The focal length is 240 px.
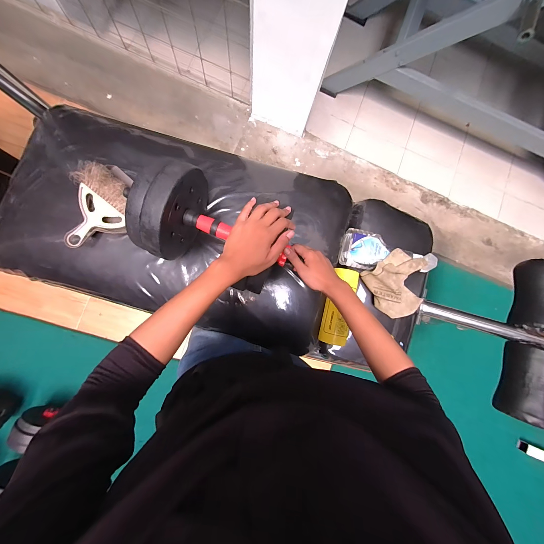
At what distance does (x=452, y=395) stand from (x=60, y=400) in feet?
7.096

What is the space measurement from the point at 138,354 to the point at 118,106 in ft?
4.575

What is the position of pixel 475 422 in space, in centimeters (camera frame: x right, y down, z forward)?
(126.4, 93.7, 150.3)

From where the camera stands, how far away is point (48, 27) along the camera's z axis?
3.672 ft

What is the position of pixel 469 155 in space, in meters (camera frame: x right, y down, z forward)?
(1.331, -0.788, 1.628)

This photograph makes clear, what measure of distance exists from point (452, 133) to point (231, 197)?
6.175 ft

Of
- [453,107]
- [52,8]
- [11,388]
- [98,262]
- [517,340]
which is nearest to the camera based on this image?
[98,262]

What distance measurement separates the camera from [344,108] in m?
1.583

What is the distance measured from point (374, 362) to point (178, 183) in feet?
1.415

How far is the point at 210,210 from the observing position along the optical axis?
1.914 ft

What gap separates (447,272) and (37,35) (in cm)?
235.6

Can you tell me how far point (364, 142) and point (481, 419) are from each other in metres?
1.882

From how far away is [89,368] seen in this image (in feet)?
3.596

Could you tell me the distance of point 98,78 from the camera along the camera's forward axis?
1.128 metres

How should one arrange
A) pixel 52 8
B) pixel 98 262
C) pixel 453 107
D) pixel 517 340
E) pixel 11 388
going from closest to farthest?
1. pixel 98 262
2. pixel 517 340
3. pixel 11 388
4. pixel 52 8
5. pixel 453 107

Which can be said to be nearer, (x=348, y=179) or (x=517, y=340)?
(x=517, y=340)

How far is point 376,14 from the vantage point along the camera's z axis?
1.563 metres

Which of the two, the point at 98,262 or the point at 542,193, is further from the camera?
the point at 542,193

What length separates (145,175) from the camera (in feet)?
1.324

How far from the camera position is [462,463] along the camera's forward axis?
25.2 cm

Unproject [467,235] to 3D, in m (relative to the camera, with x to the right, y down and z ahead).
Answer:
(1.067, -0.201, 1.321)

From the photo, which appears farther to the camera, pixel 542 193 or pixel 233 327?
pixel 542 193

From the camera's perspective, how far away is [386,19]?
5.107 ft
